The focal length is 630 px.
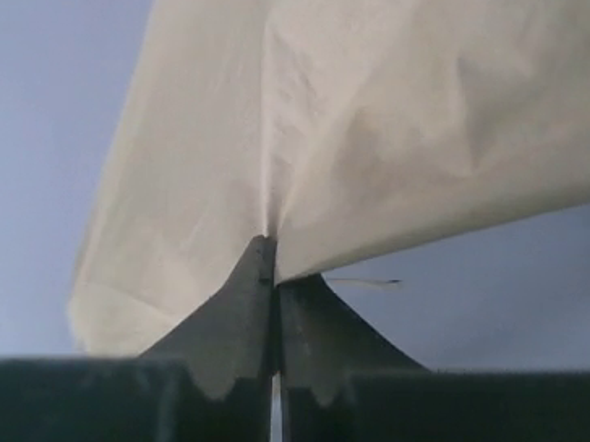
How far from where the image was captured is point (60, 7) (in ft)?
2.68

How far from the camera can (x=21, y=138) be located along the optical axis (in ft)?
2.72

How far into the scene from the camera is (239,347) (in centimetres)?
8.3

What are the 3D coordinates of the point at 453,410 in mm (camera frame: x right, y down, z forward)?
(8, 10, 33)

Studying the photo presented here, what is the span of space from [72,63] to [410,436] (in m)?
0.88

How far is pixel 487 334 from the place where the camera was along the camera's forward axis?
86.3 cm

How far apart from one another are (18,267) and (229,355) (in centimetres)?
84.5

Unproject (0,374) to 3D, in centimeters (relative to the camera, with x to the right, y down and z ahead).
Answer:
(-1.6, 0.8, 3.4)

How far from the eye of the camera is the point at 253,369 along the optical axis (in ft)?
0.25

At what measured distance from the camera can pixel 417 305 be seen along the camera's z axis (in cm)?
85.8

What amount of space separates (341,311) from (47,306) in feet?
2.72

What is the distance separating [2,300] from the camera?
847mm

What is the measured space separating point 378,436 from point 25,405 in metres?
0.02

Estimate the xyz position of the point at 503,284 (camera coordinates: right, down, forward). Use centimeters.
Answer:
(27.9, 8.4, 86.0)

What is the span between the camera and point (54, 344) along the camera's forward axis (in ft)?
2.79

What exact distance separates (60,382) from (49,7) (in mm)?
896

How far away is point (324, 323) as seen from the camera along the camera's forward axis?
0.303 ft
